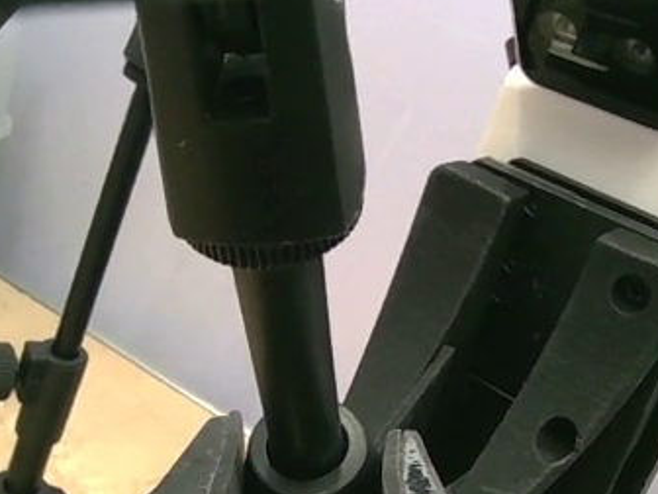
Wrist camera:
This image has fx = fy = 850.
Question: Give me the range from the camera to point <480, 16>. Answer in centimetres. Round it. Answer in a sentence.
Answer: From where the picture was taken, point <480, 16> is about 57 centimetres away.

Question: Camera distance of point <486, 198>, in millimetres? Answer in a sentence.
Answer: From the lens, point <486, 198> is about 183 millimetres away.

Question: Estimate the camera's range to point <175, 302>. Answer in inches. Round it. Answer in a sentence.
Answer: Point <175, 302> sits 28 inches from the camera.

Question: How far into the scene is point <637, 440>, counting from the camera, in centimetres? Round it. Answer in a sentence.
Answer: Point <637, 440> is at a depth of 18 centimetres.

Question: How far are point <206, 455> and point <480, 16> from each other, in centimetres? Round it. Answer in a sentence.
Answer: Measured point to point, point <206, 455> and point <480, 16> are 50 centimetres apart.

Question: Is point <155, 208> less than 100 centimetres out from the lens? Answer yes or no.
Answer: yes

